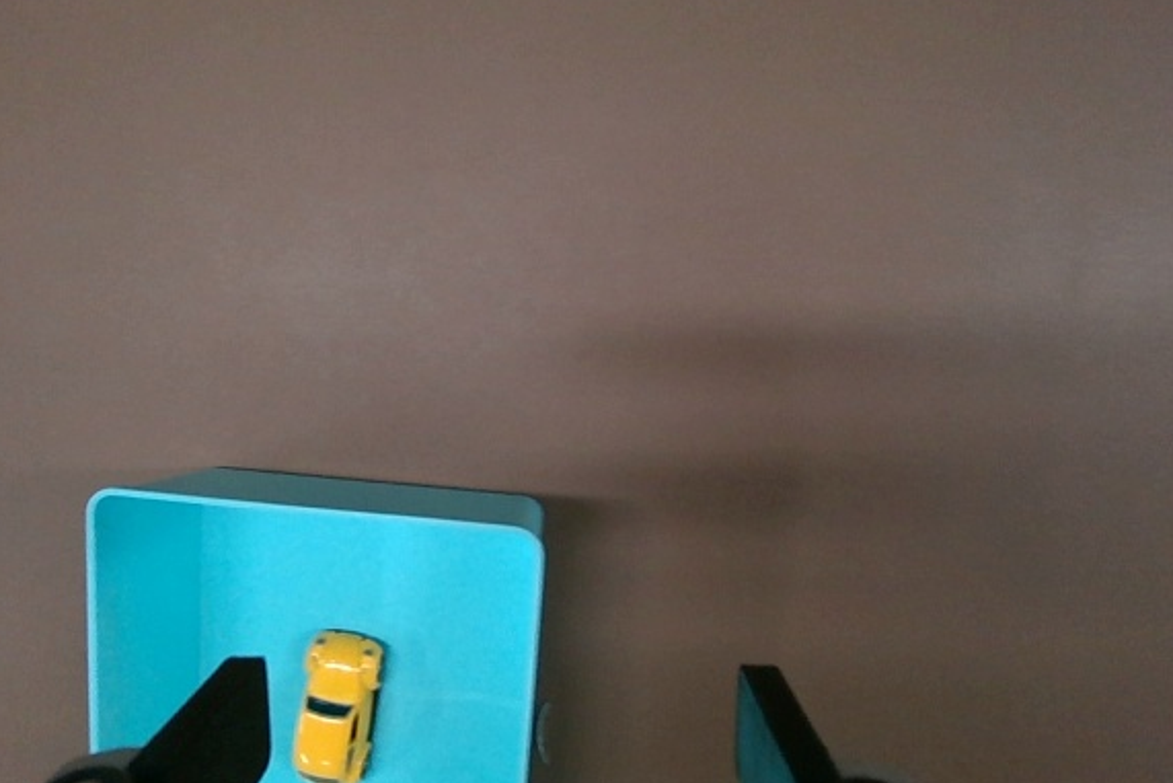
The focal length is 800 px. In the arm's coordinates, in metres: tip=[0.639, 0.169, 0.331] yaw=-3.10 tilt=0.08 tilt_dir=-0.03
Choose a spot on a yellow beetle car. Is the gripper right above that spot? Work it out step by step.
Yellow beetle car: pixel (331, 740)
Spot straight below the gripper: (582, 464)
Error right in the image ~ -0.160 m
Error up in the image ~ -0.169 m
Image right, in the arm's axes = (cos(yaw), sin(yaw)) = (cos(-3.10), sin(-3.10)) = (-0.999, -0.042)
Image up, in the arm's axes = (-sin(yaw), cos(yaw)) = (0.042, -0.999)
Move = error right * image right + error up * image up = -0.160 * (-0.999, -0.042) + (-0.169) * (0.042, -0.999) = (0.153, 0.176) m
New position = tip + move = (0.639, 0.169) + (0.153, 0.176) = (0.792, 0.345) m
Distance to move = sqrt(0.153**2 + 0.176**2) = 0.233 m
Lined up (within 0.02 m)? 0.233 >= 0.02, so no
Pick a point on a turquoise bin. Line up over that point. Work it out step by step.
Turquoise bin: pixel (216, 564)
Spot straight below the gripper: (582, 464)
Error right in the image ~ -0.246 m
Error up in the image ~ -0.066 m
Image right, in the arm's axes = (cos(yaw), sin(yaw)) = (cos(-3.10), sin(-3.10)) = (-0.999, -0.042)
Image up, in the arm's axes = (-sin(yaw), cos(yaw)) = (0.042, -0.999)
Move = error right * image right + error up * image up = -0.246 * (-0.999, -0.042) + (-0.066) * (0.042, -0.999) = (0.243, 0.076) m
New position = tip + move = (0.639, 0.169) + (0.243, 0.076) = (0.882, 0.245) m
Distance to move = sqrt(0.243**2 + 0.076**2) = 0.255 m
Lined up before moving (within 0.02 m)? 0.255 >= 0.02, so no
